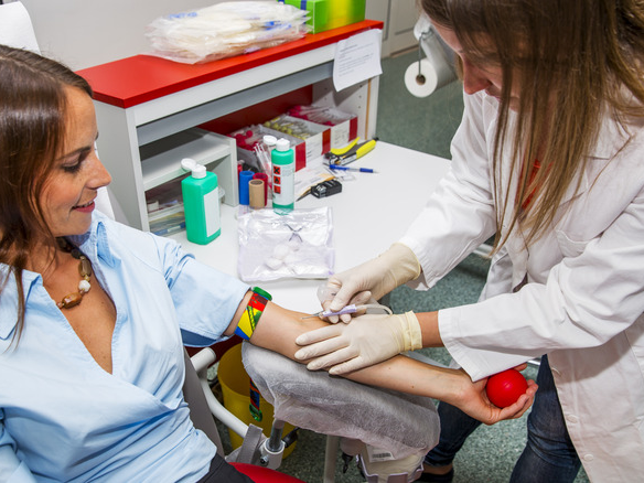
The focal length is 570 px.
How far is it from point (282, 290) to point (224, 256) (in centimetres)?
20

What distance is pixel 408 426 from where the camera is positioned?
93 cm

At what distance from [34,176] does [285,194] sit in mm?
826

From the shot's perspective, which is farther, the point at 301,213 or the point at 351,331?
the point at 301,213

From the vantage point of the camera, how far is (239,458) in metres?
1.11

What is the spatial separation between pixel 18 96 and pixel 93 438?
20.9 inches

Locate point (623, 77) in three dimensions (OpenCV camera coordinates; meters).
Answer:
(0.43, -0.23, 0.84)

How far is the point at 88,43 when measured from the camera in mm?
1585

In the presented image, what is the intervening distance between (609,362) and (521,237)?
27 cm

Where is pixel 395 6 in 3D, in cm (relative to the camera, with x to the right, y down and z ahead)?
(57, -183, 447)

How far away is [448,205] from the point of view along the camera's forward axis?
50.7 inches

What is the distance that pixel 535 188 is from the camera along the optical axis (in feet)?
3.31

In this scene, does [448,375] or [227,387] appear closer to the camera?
[448,375]

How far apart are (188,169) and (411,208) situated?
0.63m

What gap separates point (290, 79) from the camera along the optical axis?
169cm

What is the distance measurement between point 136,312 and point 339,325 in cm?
38

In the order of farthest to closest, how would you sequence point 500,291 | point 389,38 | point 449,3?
point 389,38 → point 500,291 → point 449,3

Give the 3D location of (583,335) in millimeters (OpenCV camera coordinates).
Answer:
(435, 157, 980)

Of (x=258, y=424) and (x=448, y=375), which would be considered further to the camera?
(x=258, y=424)

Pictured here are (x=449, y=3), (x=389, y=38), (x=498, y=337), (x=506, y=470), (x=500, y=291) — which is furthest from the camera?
(x=389, y=38)

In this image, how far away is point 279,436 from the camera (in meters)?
1.02

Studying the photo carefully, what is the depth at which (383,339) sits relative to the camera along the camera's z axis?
3.52 ft

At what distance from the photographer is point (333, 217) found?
156cm
